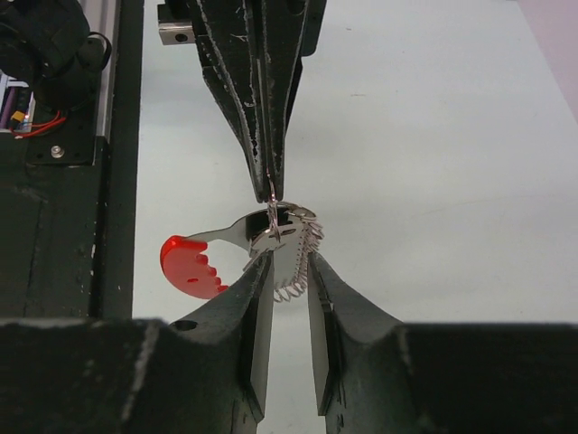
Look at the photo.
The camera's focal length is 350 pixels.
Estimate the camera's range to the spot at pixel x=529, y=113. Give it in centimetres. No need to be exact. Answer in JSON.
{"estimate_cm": 58}
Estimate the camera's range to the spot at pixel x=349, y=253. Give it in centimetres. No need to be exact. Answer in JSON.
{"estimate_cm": 44}
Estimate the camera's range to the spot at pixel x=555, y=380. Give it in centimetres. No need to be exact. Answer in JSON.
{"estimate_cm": 3}
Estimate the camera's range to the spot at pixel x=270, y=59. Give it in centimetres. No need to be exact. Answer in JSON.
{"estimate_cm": 13}
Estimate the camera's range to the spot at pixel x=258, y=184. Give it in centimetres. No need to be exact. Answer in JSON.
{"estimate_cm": 16}
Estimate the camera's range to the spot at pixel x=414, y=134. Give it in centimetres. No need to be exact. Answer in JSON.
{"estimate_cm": 53}
